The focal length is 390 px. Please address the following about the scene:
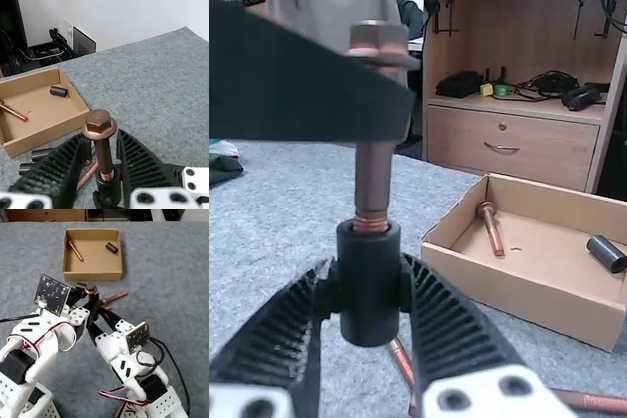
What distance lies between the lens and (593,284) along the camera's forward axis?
1.104ft

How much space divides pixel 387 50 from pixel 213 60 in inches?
1.88

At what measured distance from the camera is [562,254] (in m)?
0.372

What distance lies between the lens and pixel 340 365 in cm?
27.4

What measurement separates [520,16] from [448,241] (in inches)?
39.55

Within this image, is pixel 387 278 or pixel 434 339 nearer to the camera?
pixel 434 339

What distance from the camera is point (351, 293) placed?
0.377ft

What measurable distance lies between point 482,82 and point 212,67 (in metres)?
1.338

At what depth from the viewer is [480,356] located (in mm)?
87

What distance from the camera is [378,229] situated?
113 millimetres

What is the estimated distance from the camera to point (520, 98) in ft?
4.062

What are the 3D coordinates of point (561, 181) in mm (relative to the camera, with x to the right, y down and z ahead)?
(410, -79, 1165)

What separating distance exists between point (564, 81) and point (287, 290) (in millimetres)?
1235

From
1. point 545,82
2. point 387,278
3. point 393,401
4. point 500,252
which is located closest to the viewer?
point 387,278

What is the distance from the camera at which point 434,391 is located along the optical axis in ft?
0.249

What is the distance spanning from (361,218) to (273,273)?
0.909 ft

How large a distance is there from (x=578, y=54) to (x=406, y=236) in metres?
0.985

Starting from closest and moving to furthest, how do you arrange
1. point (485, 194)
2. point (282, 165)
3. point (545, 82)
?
point (485, 194)
point (282, 165)
point (545, 82)

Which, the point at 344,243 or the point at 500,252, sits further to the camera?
the point at 500,252

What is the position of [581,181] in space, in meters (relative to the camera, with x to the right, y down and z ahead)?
(0.456, -0.077, 1.142)

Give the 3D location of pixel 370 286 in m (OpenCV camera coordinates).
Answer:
(-0.014, 0.023, 0.114)

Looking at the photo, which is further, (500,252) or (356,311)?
(500,252)

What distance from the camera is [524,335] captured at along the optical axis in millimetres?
294
